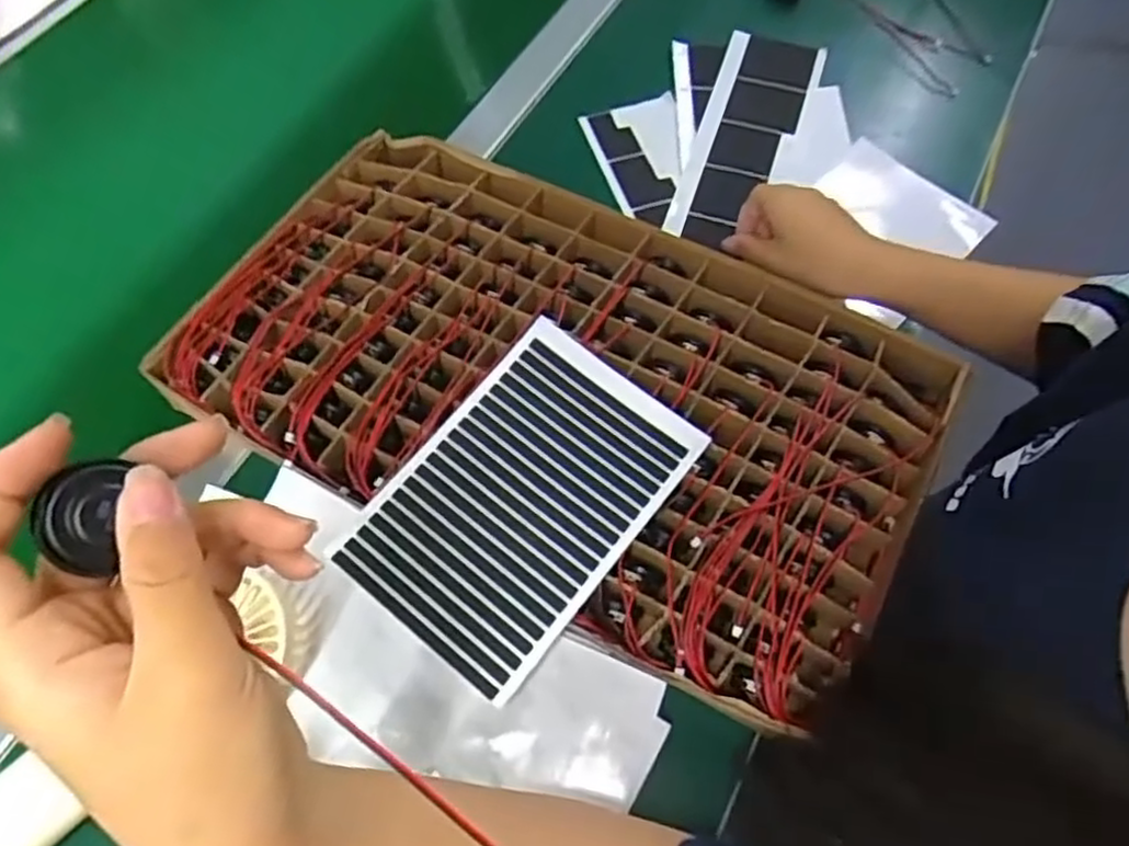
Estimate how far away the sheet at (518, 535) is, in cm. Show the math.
Endpoints: (615, 370), (412, 632)
Actual size ≈ 18.1 cm
Apparent size = sqrt((615 - 412)^2 + (632 - 370)^2) = 331 px
Focal length ≈ 750 px
Distance from the camera = focal length * actual size / apparent size = 750 * 18.1 / 331 = 41.0 cm
